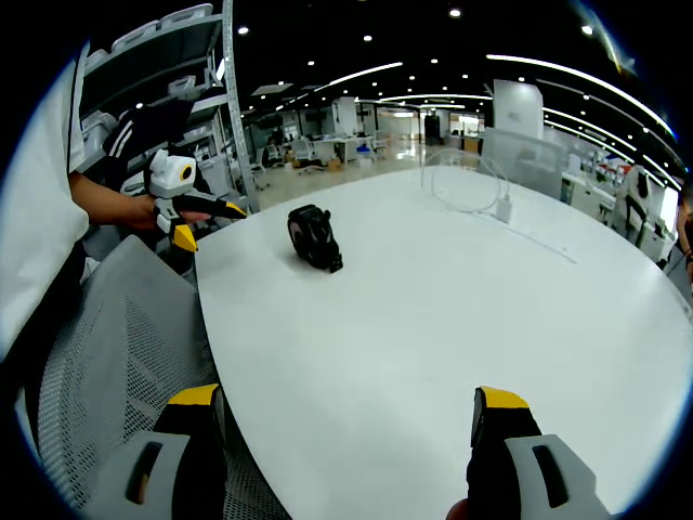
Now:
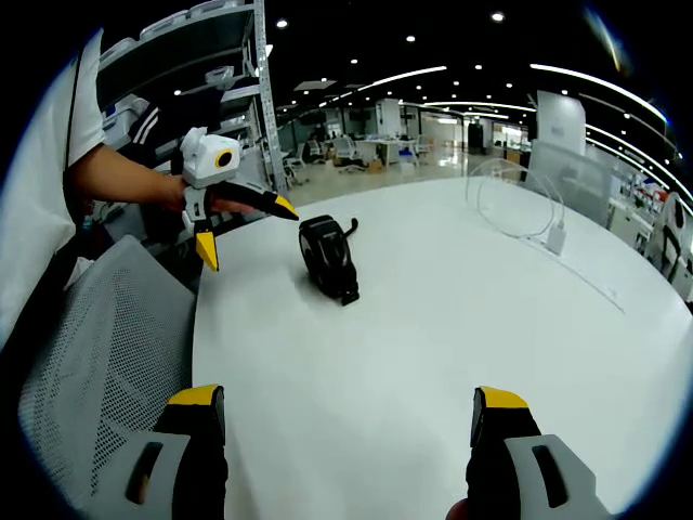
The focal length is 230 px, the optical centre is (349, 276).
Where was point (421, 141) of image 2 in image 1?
[378, 136]
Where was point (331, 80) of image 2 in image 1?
[288, 83]
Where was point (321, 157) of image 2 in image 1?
[279, 160]
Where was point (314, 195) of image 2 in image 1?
[274, 198]
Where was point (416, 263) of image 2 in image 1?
[384, 238]
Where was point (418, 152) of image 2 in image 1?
[375, 147]
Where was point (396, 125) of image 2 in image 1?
[353, 122]
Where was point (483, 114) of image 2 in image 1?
[439, 105]
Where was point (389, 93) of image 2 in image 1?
[345, 92]
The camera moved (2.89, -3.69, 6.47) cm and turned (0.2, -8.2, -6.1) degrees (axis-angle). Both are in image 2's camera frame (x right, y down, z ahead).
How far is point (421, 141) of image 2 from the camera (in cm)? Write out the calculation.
Same point in image 1: (378, 136)
Lens distortion: too large to triangulate
Depth: about 441.3 cm
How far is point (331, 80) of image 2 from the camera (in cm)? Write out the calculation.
Same point in image 1: (288, 83)
Lens distortion: too large to triangulate
Depth: about 377.1 cm
